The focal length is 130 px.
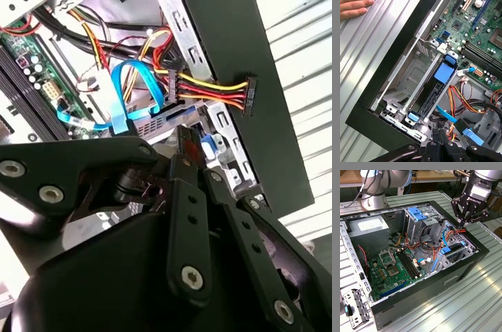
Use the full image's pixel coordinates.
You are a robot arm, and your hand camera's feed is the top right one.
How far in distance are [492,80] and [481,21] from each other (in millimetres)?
153

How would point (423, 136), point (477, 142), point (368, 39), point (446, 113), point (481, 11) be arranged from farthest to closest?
point (368, 39) → point (481, 11) → point (446, 113) → point (423, 136) → point (477, 142)

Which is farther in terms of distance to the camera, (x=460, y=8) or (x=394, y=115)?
(x=460, y=8)

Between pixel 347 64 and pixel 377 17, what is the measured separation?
154mm

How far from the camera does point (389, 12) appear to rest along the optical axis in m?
0.373

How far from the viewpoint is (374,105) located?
20.5 cm

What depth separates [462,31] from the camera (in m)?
0.338

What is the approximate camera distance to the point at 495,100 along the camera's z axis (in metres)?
0.317

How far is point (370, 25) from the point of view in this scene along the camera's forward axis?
0.379 m

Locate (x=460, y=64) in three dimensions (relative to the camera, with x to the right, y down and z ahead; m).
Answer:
(0.102, -0.043, 0.340)

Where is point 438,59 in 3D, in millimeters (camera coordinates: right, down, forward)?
(28, -34, 209)

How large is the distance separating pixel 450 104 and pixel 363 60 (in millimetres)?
265

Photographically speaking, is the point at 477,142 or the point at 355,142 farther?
the point at 355,142

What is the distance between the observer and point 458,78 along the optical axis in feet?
1.154

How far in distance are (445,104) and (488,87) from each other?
120 mm

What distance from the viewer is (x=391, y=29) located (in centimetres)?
37.4

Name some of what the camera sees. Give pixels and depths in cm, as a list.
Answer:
- disk (429,98): 21.2 cm

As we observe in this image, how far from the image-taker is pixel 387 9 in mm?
374
